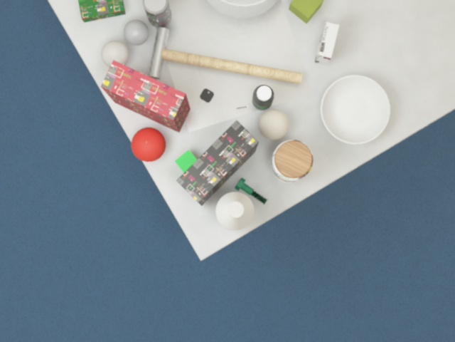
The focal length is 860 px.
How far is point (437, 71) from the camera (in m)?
1.910
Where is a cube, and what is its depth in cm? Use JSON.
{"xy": [185, 160], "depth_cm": 185.7}
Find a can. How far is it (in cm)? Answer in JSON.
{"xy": [158, 12], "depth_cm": 178.5}
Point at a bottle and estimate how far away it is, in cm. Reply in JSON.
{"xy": [262, 97], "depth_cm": 180.4}
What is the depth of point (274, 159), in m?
1.760
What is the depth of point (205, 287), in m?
2.575
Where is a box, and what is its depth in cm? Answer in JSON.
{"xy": [326, 43], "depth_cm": 182.5}
